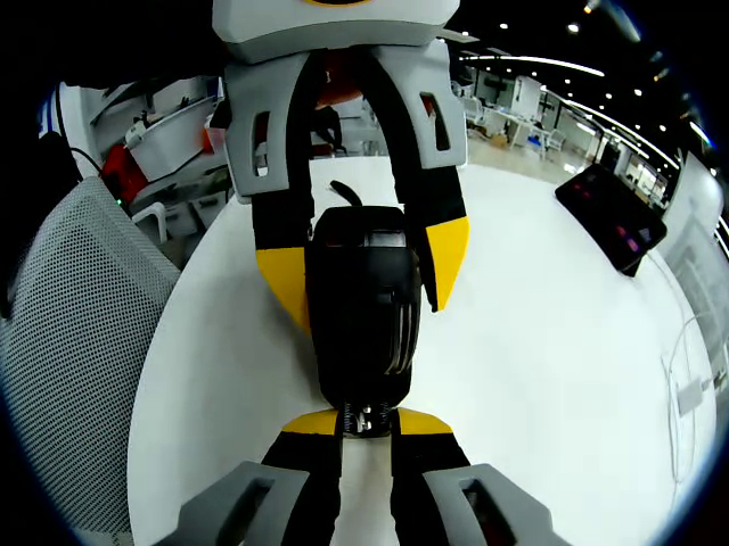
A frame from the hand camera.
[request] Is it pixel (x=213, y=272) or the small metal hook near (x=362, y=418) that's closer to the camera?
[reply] It's the small metal hook near (x=362, y=418).
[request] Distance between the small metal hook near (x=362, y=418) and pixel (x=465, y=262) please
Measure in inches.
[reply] Roughly 6.6 inches in a straight line.
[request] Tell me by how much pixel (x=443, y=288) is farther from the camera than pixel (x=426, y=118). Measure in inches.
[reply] by 1.4 inches
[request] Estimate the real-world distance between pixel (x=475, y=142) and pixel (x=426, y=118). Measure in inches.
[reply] Roughly 140.8 inches in a straight line.
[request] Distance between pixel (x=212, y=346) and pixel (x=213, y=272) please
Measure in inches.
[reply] Roughly 3.5 inches in a straight line.
